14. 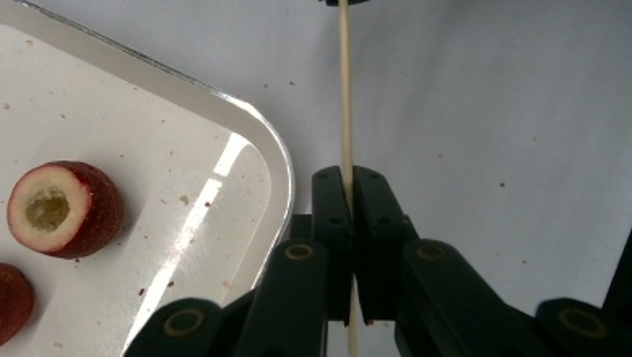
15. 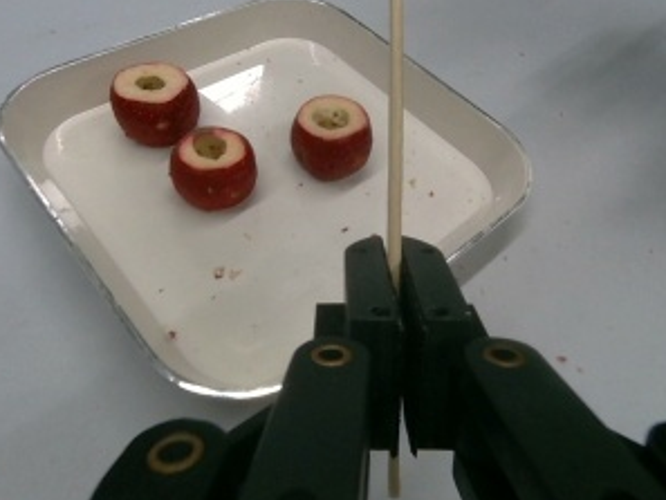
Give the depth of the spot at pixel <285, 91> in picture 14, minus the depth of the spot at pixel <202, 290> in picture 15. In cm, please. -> -2.0cm
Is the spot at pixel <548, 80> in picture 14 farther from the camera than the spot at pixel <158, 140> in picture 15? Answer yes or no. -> No
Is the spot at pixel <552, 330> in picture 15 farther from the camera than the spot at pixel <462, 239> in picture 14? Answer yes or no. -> Yes
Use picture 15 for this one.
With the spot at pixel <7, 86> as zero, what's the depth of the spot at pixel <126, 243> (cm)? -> About -3.9cm
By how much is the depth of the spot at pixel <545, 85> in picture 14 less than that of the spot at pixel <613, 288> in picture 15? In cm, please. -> 3.5cm
